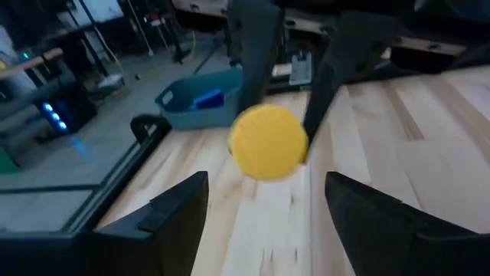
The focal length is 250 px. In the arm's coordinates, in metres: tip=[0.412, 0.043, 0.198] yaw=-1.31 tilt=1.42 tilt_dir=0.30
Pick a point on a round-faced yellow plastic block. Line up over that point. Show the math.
Round-faced yellow plastic block: at (268, 138)
Spot straight below the gripper: (270, 183)
Offset right in the picture ≈ 0.003 m
Offset up in the picture ≈ -0.003 m
Picture right, in the arm's axes = (cos(yaw), sin(yaw)) = (cos(-1.31), sin(-1.31)) = (0.258, -0.966)
Picture up, in the arm's axes = (-sin(yaw), cos(yaw)) = (0.966, 0.258)
Move = offset right × picture right + offset up × picture up = 0.003 × (0.258, -0.966) + (-0.003) × (0.966, 0.258) = (-0.002, -0.004) m
Goal = tip + move = (0.412, 0.043) + (-0.002, -0.004) = (0.410, 0.039) m
Distance to move = √((-0.002)² + (-0.004)²) = 0.004 m
Lined up already (within 0.02 m)? 0.004 < 0.02, so yes
